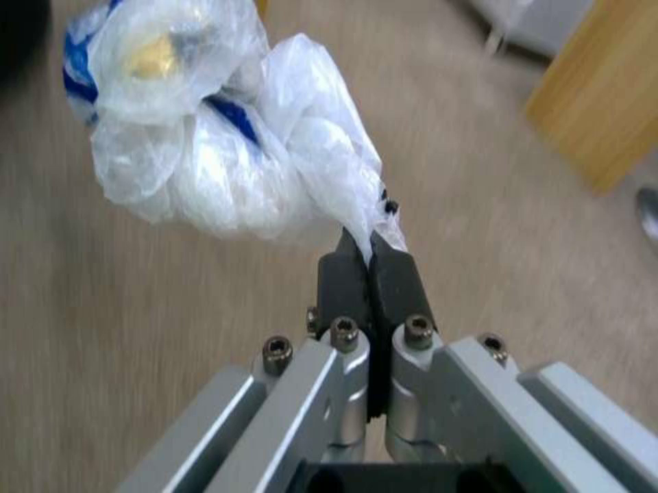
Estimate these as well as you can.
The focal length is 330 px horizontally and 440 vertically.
Q1. When you look at this picture and think about how far things are from the camera, which would you say is nearer, the point at x=585, y=59 or the crumpled white-and-blue plastic bag @ x=205, y=137?
A1. the crumpled white-and-blue plastic bag @ x=205, y=137

Q2. Which one is farther, camera-wise: the point at x=31, y=92 or the point at x=156, y=410?
A2. the point at x=31, y=92

Q3. I wonder if the point at x=387, y=25 is further away from the camera than the point at x=503, y=167.
A3. yes

